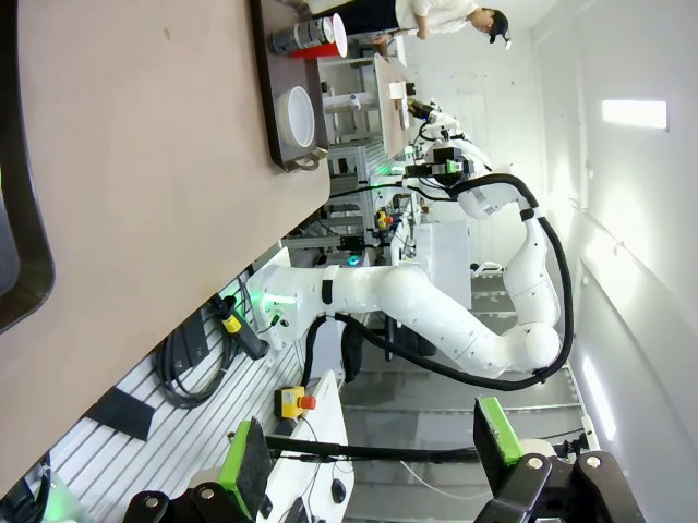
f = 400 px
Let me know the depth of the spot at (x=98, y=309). about 0.4 meters
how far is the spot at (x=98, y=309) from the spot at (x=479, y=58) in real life about 4.9 meters
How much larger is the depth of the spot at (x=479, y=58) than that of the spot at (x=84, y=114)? about 3.7 meters
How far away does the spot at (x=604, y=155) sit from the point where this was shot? about 2.9 meters
